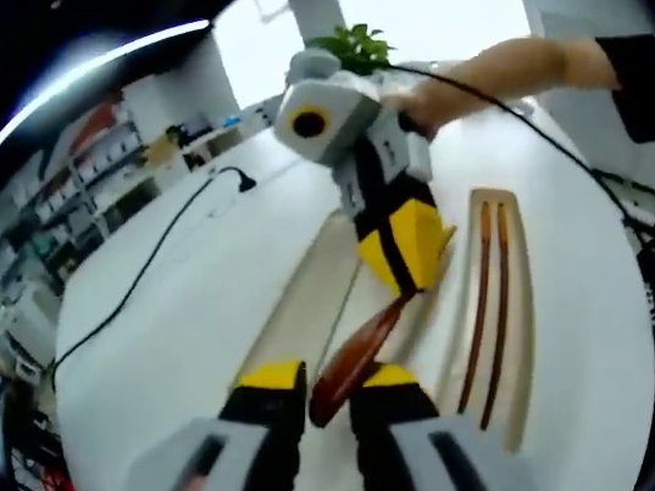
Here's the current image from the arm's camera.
Of the pair pixel (351, 87) and pixel (199, 357), the one farther out is pixel (199, 357).
Out of pixel (295, 180) and pixel (336, 448), the one further from the camera is pixel (295, 180).
From the lens, pixel (122, 188) is about 79.8 inches away.
